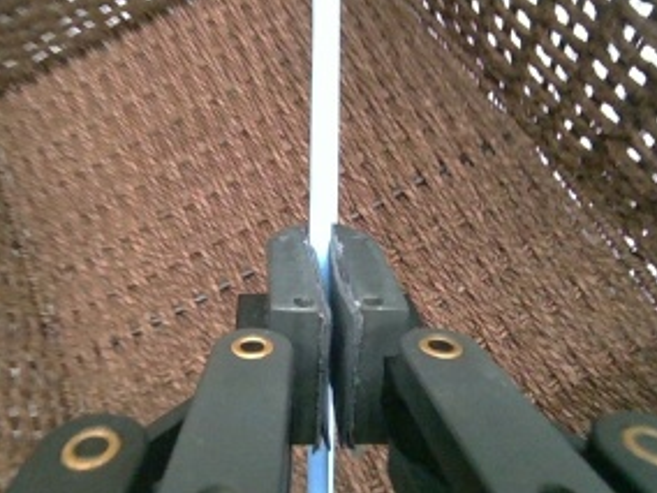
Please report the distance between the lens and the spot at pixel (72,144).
It's about 27.4 centimeters away.
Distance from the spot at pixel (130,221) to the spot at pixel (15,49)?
Straight line: 12.9 centimeters.
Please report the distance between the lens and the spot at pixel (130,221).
Maybe 25.7 centimeters.
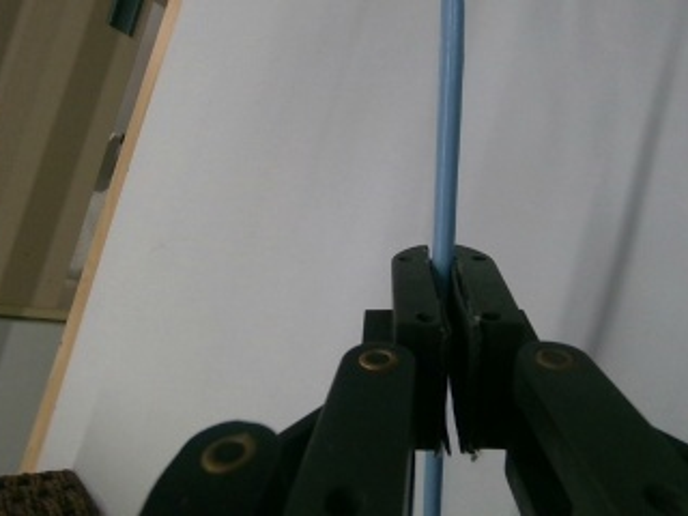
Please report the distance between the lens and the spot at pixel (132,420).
It's about 31.1 centimeters away.
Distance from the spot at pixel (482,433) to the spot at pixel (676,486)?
Straight line: 3.7 centimeters.
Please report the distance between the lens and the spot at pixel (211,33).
Maybe 33.5 centimeters.
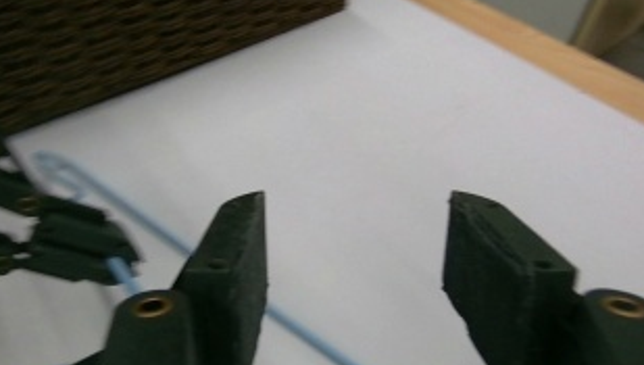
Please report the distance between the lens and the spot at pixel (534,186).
It's about 29.8 centimeters away.
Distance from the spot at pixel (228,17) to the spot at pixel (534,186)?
Straight line: 26.3 centimeters.
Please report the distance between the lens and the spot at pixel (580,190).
Maybe 29.6 centimeters.
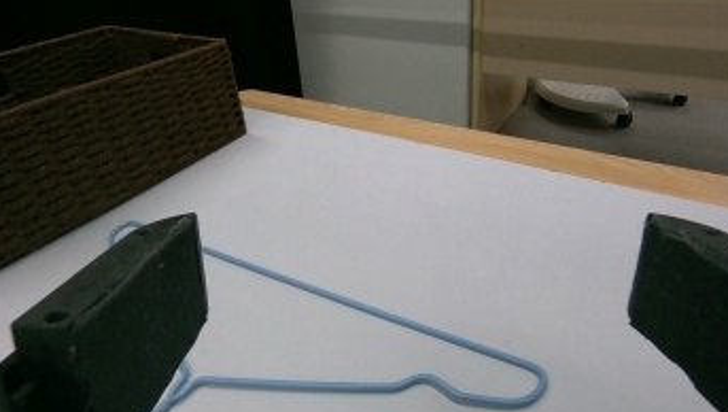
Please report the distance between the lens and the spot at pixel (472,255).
It's about 36.0 centimeters away.
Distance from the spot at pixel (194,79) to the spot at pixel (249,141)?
Straight line: 10.0 centimeters.
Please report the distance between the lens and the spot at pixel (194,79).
Maybe 51.3 centimeters.
